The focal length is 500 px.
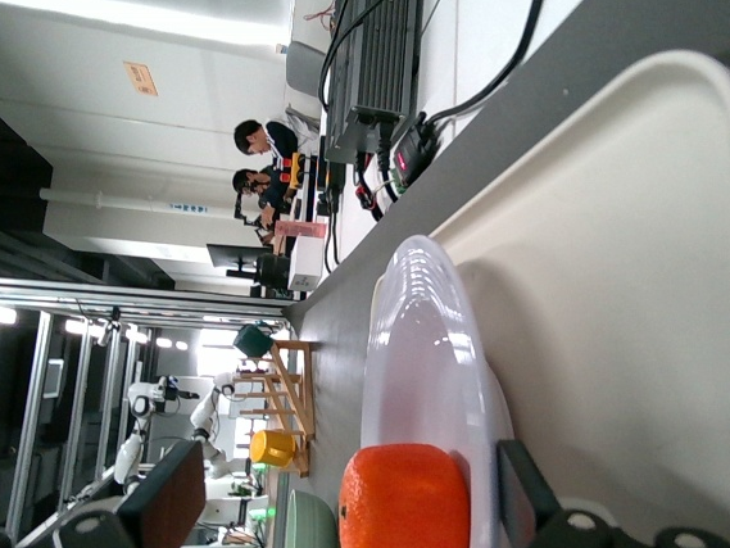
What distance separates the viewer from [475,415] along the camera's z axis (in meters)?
0.164

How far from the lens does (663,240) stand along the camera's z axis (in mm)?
137

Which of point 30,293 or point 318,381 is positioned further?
point 30,293

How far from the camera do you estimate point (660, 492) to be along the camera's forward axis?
129 millimetres

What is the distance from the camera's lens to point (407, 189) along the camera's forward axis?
17.15 inches

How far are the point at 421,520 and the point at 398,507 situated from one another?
0.038ft

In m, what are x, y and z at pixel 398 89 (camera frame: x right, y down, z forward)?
(0.032, -0.175, 0.471)

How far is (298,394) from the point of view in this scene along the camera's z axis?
1167 millimetres

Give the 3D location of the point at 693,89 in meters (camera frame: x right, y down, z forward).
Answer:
(0.087, -0.049, 0.129)

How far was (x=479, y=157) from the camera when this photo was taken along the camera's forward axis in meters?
0.286

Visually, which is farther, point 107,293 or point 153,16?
point 153,16

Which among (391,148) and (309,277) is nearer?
(391,148)

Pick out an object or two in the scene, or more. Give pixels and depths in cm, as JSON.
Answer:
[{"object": "orange", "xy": [402, 515], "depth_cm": 21.4}]

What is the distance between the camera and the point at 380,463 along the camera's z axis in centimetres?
22.9

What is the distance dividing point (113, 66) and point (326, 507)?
3.888 m

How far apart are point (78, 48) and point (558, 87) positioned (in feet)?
13.411

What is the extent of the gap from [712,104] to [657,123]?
21 millimetres

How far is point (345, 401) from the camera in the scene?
0.631 m
